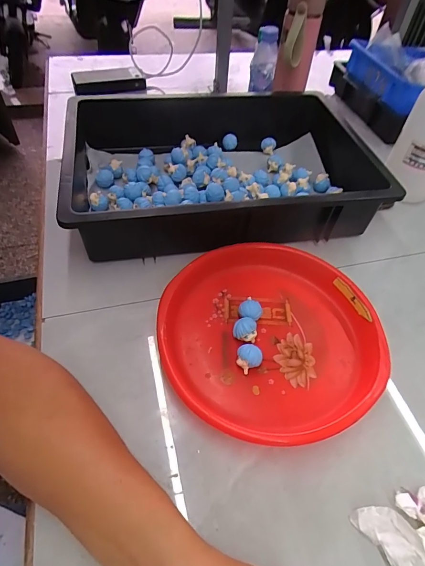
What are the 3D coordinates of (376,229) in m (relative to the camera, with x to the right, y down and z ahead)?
(0.261, -0.086, 0.560)

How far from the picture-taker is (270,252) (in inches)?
18.76

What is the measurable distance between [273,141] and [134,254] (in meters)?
0.354

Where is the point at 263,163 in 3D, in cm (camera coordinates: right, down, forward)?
(9.9, -23.1, 67.6)

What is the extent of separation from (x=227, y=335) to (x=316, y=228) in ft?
0.681

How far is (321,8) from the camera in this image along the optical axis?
0.593 m

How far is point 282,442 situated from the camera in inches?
12.65

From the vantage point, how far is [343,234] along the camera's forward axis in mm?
529

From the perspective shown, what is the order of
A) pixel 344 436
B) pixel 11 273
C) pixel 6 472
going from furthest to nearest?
pixel 11 273, pixel 344 436, pixel 6 472

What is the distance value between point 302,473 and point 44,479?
0.226 meters

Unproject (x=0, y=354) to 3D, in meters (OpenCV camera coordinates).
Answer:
(-0.187, 0.063, 0.310)

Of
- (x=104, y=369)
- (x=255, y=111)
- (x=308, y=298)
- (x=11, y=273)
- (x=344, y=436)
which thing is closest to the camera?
(x=344, y=436)

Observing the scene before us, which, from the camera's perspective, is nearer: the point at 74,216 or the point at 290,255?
the point at 74,216

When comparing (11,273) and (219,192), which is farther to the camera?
(11,273)

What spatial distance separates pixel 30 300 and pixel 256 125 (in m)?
0.996

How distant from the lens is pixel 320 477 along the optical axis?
0.331 metres

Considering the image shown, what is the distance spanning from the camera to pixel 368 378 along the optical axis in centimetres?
37.6

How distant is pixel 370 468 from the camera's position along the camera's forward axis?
33.9 centimetres

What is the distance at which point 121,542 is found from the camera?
23.8cm

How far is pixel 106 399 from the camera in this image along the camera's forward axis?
1.208 ft

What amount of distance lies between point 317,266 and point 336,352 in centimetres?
11.4

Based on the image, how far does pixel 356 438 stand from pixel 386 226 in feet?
1.155

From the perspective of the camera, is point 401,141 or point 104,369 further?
point 401,141
